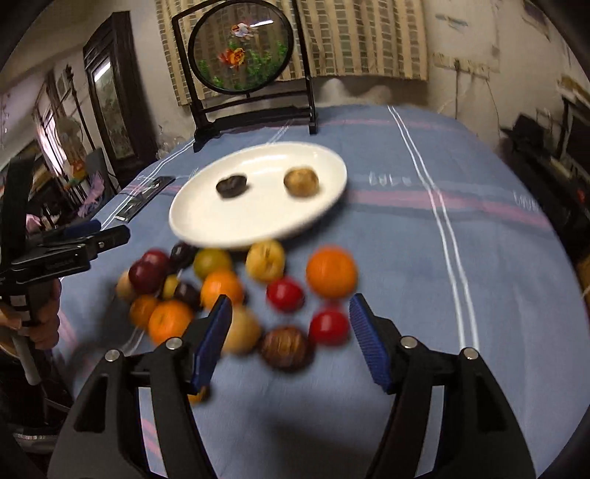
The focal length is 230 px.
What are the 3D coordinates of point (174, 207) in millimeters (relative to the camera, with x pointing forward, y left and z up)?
(298, 173, 49)

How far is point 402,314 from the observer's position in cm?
16.6

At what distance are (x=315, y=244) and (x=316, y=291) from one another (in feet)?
0.232

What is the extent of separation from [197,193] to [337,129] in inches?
13.86

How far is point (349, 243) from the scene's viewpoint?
0.234 metres

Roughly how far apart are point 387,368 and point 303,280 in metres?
0.148

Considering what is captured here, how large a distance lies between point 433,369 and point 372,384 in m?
0.097

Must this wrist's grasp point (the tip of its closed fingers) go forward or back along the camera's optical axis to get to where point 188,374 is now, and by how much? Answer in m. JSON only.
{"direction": "back", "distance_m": 0.068}

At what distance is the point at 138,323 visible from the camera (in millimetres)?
177

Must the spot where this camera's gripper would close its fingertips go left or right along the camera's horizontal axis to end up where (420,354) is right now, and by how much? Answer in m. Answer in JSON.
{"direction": "right", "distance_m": 0.044}

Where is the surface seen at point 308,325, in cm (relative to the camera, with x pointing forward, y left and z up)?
(17.6, -1.3, -6.9)

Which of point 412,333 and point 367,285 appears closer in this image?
point 412,333

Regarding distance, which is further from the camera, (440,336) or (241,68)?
(241,68)

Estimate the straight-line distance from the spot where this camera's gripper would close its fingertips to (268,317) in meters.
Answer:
0.069

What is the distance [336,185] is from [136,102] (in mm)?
1682

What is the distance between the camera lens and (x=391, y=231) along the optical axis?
233mm

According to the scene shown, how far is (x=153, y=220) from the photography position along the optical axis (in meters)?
0.344

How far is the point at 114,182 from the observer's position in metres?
1.687

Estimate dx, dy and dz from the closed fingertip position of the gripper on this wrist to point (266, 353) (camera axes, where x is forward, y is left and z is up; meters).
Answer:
(0.016, 0.019, -0.043)

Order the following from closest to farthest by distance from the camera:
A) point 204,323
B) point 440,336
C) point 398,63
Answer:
point 204,323 → point 440,336 → point 398,63

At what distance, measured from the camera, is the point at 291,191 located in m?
0.288

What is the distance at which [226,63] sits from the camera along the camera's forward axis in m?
0.456

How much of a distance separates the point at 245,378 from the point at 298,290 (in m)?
0.084

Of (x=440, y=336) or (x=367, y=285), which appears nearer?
(x=440, y=336)

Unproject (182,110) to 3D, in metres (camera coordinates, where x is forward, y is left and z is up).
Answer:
(1.249, 0.757, 0.899)

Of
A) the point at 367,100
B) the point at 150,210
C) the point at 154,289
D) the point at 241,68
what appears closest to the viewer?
the point at 154,289

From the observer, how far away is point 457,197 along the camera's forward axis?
0.241 meters
